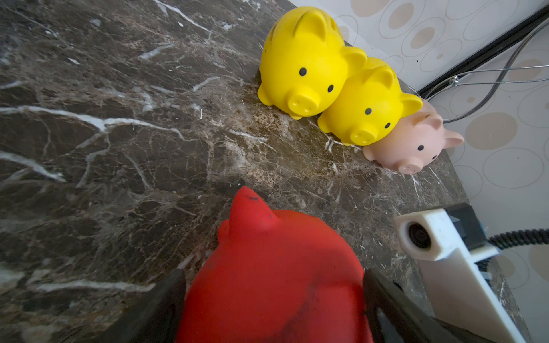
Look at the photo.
| L/R offset from the fingertips to the yellow pig at pixel <307, 66> | right 1.4 inches |
| fingers to the yellow pig at pixel <307, 66> forward along the gripper's axis | 6.0 inches |
| gap fingertips the red piggy bank at pixel <277, 285> | 0.6 inches |
